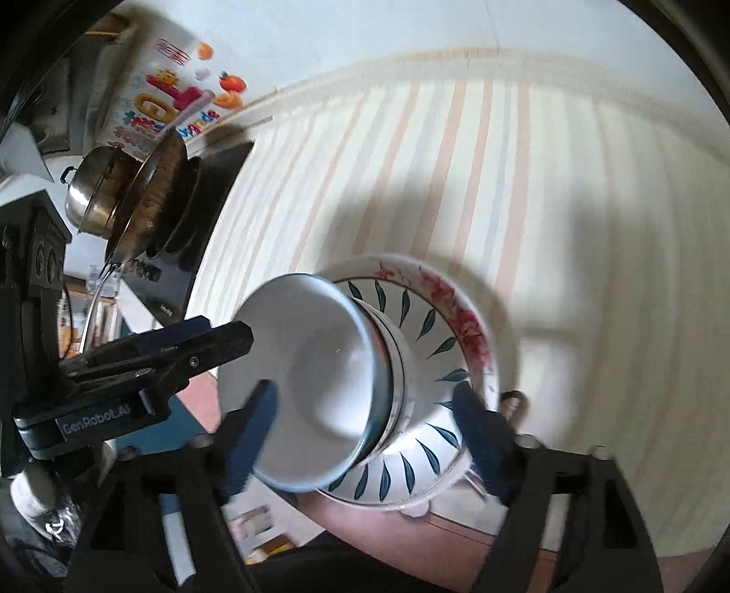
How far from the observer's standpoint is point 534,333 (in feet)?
0.618

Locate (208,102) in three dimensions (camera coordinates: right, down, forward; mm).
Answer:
(-346, -458, 427)

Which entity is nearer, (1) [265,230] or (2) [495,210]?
(2) [495,210]

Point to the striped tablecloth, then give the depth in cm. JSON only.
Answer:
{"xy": [570, 220], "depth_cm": 18.6}

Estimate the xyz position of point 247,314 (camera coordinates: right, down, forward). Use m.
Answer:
(-0.071, 0.004, 0.163)

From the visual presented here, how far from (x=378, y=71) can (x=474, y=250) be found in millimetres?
303

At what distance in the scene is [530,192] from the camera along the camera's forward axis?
20.6 centimetres

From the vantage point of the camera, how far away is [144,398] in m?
0.094

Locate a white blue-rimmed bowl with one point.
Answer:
(319,379)

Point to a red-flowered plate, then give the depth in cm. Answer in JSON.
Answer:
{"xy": [466, 314], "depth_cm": 18.1}

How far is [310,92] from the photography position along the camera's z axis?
1.195 feet

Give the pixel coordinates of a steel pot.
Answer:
[91,191]

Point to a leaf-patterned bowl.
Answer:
(433, 329)

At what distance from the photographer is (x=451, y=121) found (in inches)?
10.05

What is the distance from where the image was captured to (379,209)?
0.272 m

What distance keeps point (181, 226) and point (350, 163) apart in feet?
1.179

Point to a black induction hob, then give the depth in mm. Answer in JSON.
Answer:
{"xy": [201, 214], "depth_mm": 455}

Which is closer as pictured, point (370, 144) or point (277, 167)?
point (370, 144)

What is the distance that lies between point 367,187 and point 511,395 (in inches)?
9.71

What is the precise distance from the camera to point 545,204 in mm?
198

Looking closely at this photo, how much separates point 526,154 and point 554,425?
0.245m

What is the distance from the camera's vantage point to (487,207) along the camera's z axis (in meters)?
0.223

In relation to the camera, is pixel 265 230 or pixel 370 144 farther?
pixel 265 230
